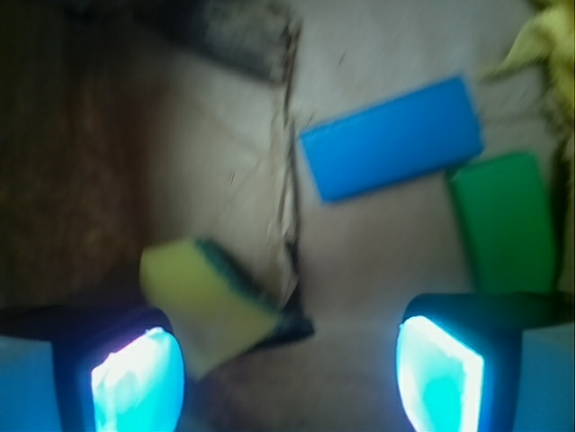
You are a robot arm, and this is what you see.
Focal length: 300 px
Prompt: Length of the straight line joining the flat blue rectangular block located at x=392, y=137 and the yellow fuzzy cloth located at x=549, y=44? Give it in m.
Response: 0.060 metres

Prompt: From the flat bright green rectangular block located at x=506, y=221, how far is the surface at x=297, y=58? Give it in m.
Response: 0.100 metres

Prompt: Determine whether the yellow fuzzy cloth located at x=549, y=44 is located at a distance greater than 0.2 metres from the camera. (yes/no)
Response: no

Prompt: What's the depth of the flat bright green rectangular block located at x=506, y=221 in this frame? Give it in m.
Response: 0.103 metres

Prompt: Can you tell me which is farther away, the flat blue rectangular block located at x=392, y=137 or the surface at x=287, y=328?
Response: the surface at x=287, y=328

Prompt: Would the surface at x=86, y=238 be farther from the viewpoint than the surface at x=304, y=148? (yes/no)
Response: yes

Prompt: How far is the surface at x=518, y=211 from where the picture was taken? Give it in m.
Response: 0.101 metres

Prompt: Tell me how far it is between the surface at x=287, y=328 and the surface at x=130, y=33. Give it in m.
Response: 0.159 metres

